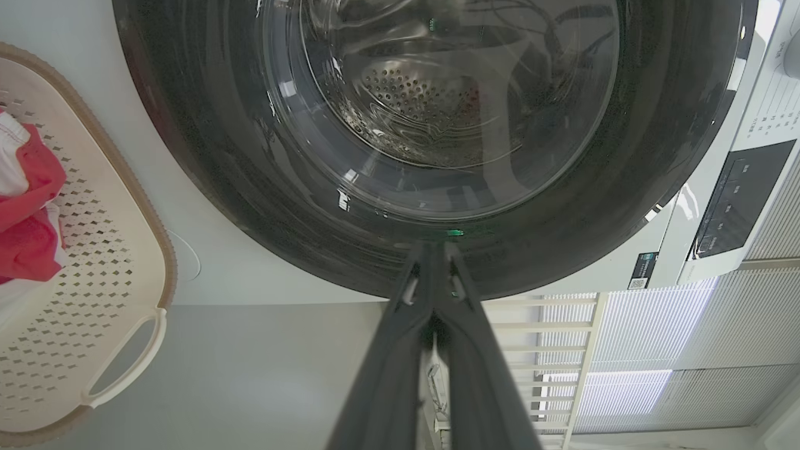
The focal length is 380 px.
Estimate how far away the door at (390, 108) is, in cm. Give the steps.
Physical size ≈ 51.9 cm
Endpoints: (145, 108), (721, 108)
Size in the image = 721 − 145 = 576 px
Distance from the camera = focal length × physical size / size in the image = 380 × 51.9 / 576 = 34.2 cm
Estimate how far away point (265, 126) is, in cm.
37.5
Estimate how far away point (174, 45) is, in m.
0.324
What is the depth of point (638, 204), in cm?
36.5
